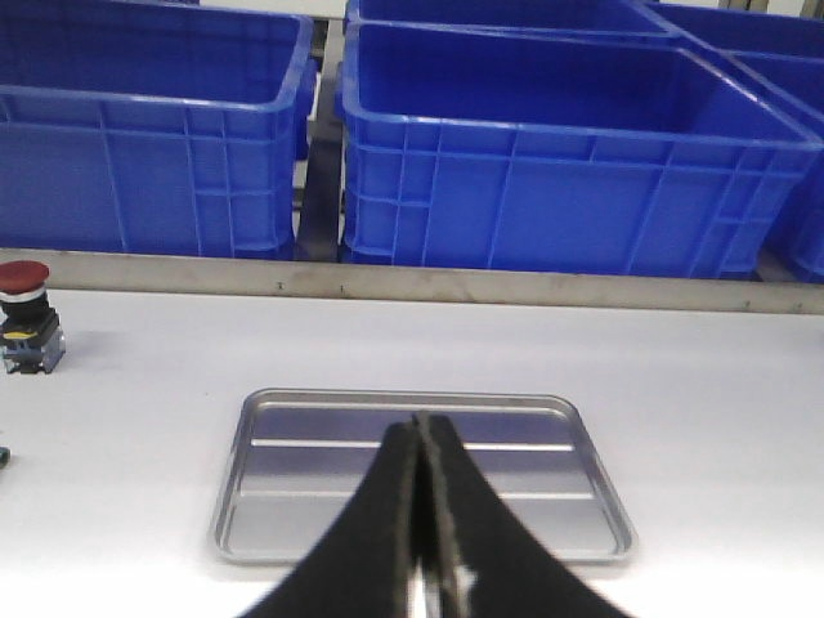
Operator: How much farther forward along the approach axis is the grey metal tray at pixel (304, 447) than the fingertips? Tell me briefly.
Robot: Around 25.4 cm to go.
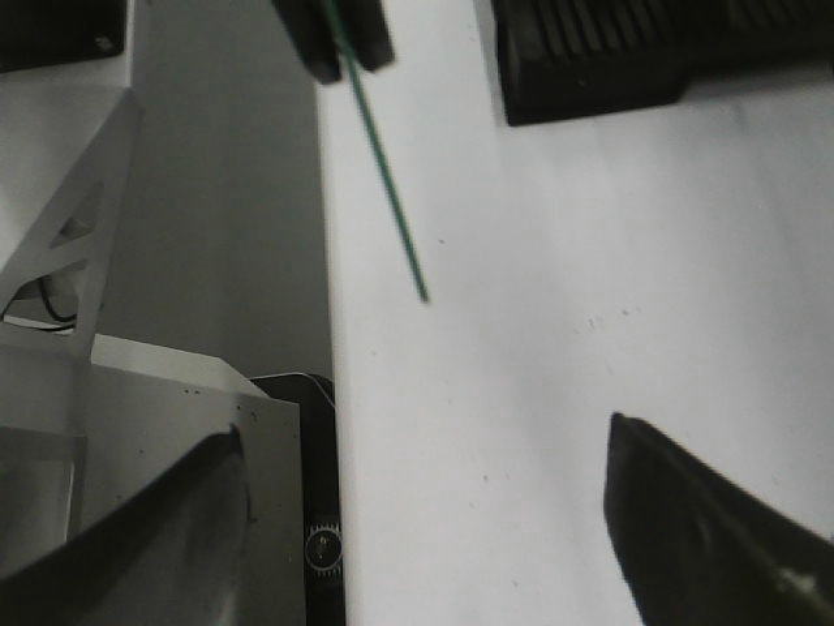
Operator: How much farther forward along the approach axis is the black slotted rack at pixel (575, 58) than the fingertips? Tell me briefly.
Robot: Around 25.2 cm to go.
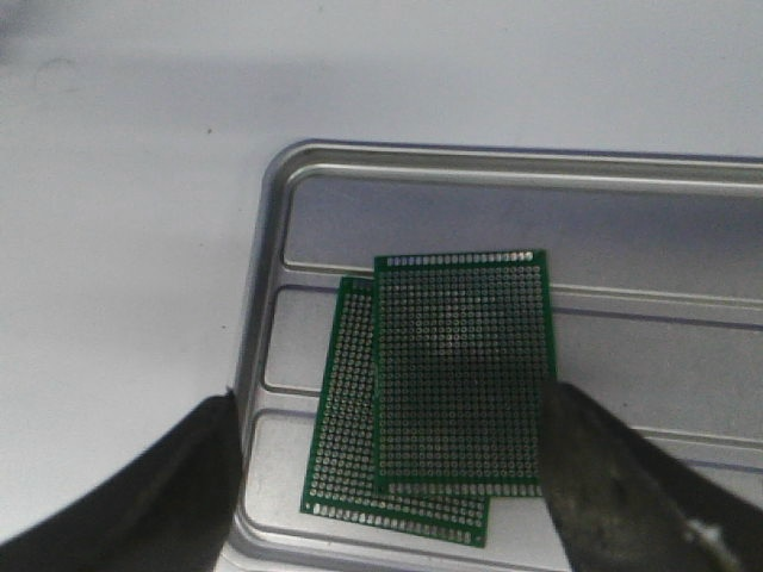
Operator: How much farther forward along the approach axis is the grey metal tray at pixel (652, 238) than the fingertips? Tell me briefly.
Robot: Around 10.0 cm to go.
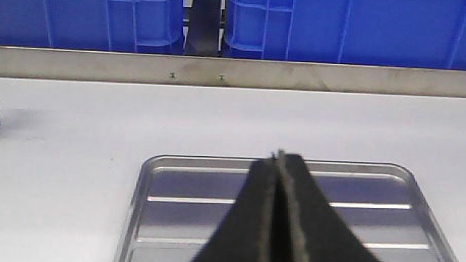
Operator: How much farther forward along the approach axis is the grey metal tray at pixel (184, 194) than the fingertips? Tell me briefly.
Robot: Around 24.6 cm to go.
